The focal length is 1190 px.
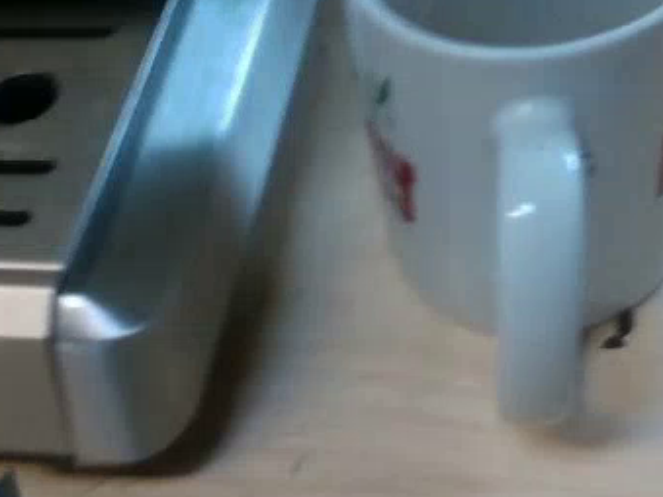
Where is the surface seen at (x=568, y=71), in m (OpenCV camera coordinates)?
(0.046, -0.035, 0.234)

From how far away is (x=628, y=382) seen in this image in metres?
0.292

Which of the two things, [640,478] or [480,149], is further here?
[640,478]

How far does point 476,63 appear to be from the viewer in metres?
0.237

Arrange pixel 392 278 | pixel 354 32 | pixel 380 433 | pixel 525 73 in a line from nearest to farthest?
pixel 525 73
pixel 354 32
pixel 380 433
pixel 392 278

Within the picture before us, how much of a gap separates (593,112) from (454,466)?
9.3 cm

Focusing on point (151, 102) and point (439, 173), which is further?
point (151, 102)

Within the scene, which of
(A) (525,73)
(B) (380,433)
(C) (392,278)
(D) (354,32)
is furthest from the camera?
(C) (392,278)

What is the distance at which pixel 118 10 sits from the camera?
321mm

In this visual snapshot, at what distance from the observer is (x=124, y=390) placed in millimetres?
269

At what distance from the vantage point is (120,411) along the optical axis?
27.3cm

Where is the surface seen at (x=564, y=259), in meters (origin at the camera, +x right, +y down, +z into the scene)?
(0.045, 0.002, 0.231)

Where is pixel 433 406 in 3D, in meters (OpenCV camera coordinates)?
(0.025, 0.039, 0.296)

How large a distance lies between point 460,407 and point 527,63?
9.7cm

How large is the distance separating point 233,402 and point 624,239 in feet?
0.348

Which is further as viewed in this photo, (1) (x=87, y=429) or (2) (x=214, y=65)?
(2) (x=214, y=65)

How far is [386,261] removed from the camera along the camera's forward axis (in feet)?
1.076

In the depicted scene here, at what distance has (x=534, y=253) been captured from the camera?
0.230 m

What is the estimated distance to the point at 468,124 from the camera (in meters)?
0.248

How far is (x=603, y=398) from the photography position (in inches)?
11.43

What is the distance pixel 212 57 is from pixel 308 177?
57 millimetres

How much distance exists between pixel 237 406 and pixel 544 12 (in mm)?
130

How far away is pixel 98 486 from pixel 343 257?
0.294ft
